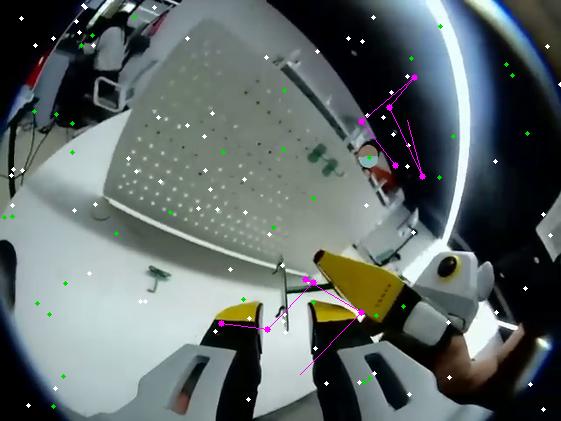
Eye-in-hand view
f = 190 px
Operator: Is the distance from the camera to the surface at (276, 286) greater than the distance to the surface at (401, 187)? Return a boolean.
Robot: False
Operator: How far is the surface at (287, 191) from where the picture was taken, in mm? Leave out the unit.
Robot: 387
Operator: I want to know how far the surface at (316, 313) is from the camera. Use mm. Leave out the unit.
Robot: 87
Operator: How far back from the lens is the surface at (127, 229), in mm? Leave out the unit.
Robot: 257
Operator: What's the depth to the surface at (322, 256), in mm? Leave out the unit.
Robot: 93
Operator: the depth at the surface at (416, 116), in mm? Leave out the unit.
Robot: 1973
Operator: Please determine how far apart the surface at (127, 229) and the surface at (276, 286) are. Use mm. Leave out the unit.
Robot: 400
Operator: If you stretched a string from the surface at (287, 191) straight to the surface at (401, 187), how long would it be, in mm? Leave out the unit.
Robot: 5183
